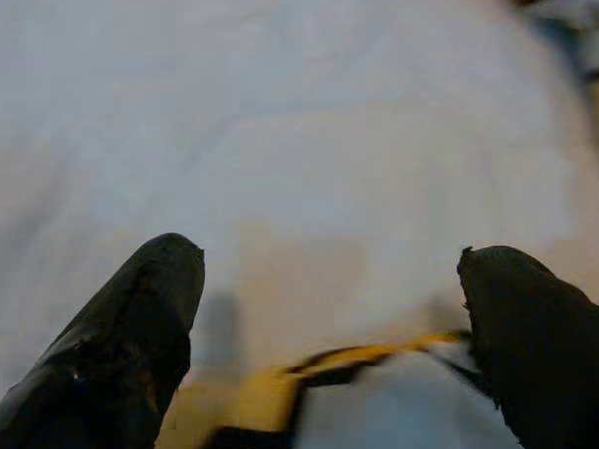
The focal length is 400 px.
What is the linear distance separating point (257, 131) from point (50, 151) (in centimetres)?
7.9

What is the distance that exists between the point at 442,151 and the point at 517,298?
4.06 inches

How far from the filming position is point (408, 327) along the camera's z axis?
0.134 meters

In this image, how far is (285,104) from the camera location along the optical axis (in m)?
0.170

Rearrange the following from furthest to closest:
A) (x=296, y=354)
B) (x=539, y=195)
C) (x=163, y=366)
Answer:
1. (x=539, y=195)
2. (x=296, y=354)
3. (x=163, y=366)

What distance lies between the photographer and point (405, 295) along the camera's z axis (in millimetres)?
141

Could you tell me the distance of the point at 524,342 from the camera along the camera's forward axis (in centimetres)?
7.4

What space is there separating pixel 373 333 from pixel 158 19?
0.164m

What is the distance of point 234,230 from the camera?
148 millimetres

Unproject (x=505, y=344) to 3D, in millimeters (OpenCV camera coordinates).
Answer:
(41, 24, 79)

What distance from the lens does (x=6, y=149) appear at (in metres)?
0.150

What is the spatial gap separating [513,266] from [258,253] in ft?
0.280

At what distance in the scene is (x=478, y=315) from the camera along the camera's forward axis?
9.3cm

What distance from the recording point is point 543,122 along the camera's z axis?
0.180 meters

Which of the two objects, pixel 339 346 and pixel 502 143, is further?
pixel 502 143

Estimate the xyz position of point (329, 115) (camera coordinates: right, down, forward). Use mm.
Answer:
(13, -47, 171)

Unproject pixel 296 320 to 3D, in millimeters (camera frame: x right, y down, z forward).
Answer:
(-1, 33, 136)

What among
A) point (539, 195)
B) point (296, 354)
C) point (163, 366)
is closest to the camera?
point (163, 366)

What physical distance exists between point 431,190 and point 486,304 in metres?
0.080

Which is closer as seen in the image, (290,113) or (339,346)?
(339,346)

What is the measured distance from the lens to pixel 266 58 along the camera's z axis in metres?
0.178

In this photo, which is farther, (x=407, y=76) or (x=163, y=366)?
(x=407, y=76)

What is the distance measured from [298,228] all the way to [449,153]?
0.075 m
